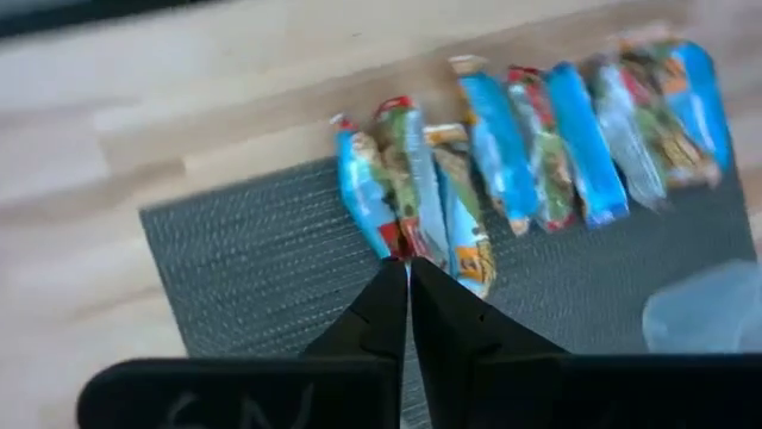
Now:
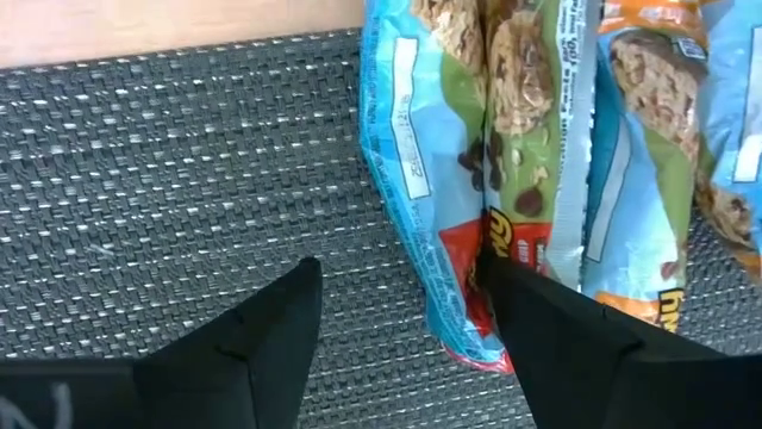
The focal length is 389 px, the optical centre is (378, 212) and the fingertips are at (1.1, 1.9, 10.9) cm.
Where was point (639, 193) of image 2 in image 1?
[457, 202]
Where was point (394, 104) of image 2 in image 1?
[353, 182]
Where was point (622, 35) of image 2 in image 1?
[432, 146]
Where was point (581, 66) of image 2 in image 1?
[422, 159]
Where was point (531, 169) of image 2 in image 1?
[405, 199]
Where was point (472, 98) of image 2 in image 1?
[384, 176]
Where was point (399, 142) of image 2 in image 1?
[358, 196]
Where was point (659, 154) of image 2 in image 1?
[456, 186]
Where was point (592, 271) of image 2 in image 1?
[450, 238]
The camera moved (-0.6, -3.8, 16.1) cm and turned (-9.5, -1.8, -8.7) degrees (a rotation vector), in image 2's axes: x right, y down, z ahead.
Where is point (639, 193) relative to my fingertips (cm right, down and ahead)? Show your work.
In image 1: (457, 202)
Lens distortion: small
With the camera's turn undone = (457, 202) rotated by (9.5, 1.8, 8.7) degrees = (477, 150)
Shift in x = 477 - 639 = -162 px
Pixels from centre = 477 - 378 = 99 px
Depth = (focal length * move right - pixels from centre * move ahead) / shift = (389 * (-0.6) - 99 * 16.1) / (-162) = (-233.4 - 1593.9) / (-162) = -1827.3 / (-162) = 11.3 cm
Right of the camera = (x - centre x) * depth / focal length = (639 - 378) * 11.3 / 389 = 7.6 cm
Down from the camera = (y - centre y) * depth / focal length = (193 - 212) * 11.3 / 389 = -0.6 cm
From the fingertips = (right, down, depth) - fingertips = (7.6, -0.6, 11.3) - (1.1, 1.9, 10.9) = (6.5, -2.5, 0.4) cm
Between the fingers? no
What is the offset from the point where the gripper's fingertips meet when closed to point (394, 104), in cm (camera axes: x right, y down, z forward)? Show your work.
In image 1: (353, 182)
Lens distortion: small, but the shift is too small to rely on once the turn is undone
Depth by eye ≈ 9.9 cm
Right of the camera = (x - centre x) * depth / focal length = (394 - 378) * 9.9 / 389 = 0.4 cm
Down from the camera = (y - centre y) * depth / focal length = (104 - 212) * 9.9 / 389 = -2.7 cm
From the fingertips = (right, down, depth) - fingertips = (0.4, -2.7, 9.9) - (1.1, 1.9, 10.9) = (-0.7, -4.6, -1.0) cm
Between the fingers? no
